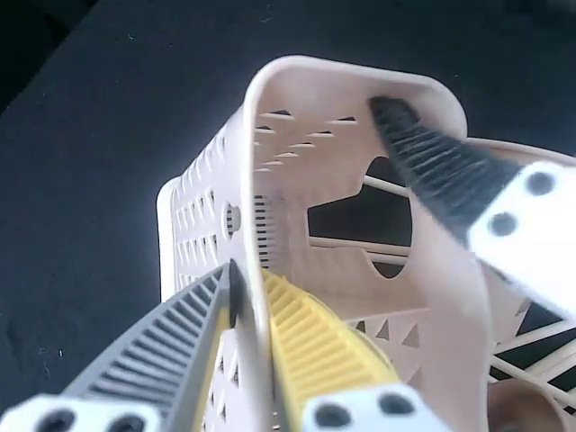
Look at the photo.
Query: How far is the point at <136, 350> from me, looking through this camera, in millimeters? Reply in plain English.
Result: From the viewpoint of this photo, the point at <136, 350> is 91 mm away.
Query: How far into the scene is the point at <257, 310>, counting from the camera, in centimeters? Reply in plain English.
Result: Seen from the camera, the point at <257, 310> lies at a depth of 11.3 cm.
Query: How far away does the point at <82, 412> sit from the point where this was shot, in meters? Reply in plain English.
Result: Seen from the camera, the point at <82, 412> lies at a depth of 0.071 m.
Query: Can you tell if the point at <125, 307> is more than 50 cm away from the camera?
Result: no
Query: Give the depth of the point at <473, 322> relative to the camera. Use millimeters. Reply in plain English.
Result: The point at <473, 322> lies at roughly 162 mm from the camera.
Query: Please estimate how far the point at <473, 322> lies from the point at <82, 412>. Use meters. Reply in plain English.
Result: The straight-line distance between the point at <473, 322> and the point at <82, 412> is 0.142 m.
